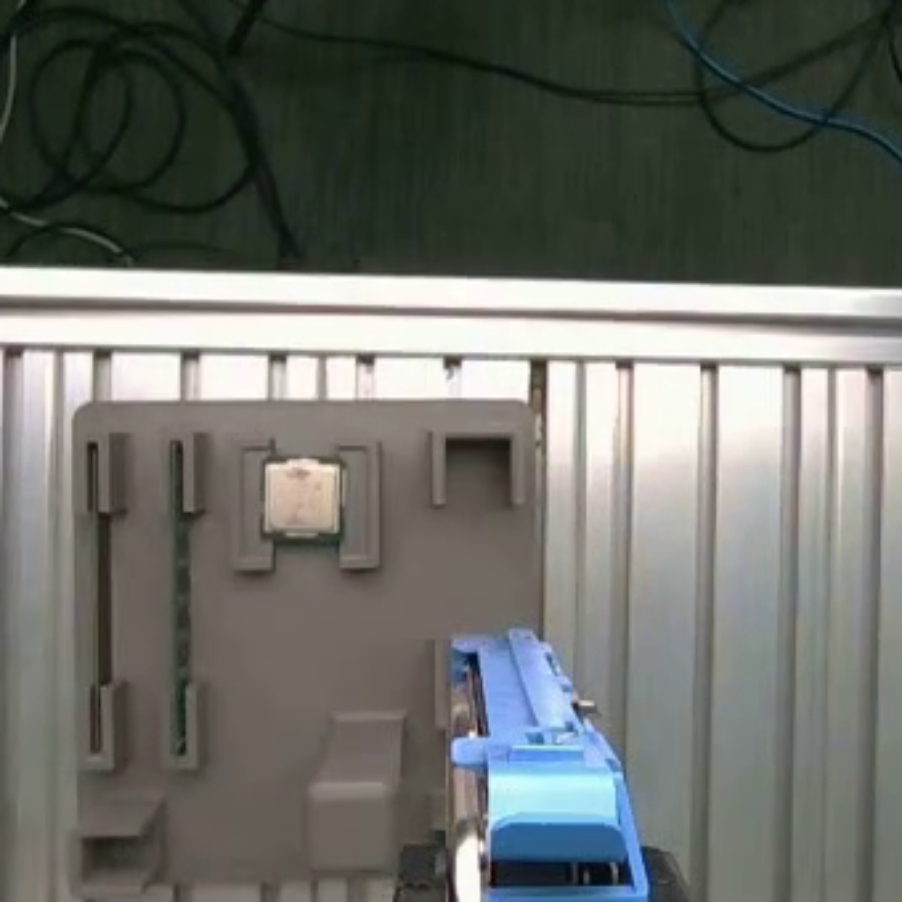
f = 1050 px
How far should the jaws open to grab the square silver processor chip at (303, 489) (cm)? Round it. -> 3 cm
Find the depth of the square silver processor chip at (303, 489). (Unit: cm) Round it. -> 46 cm
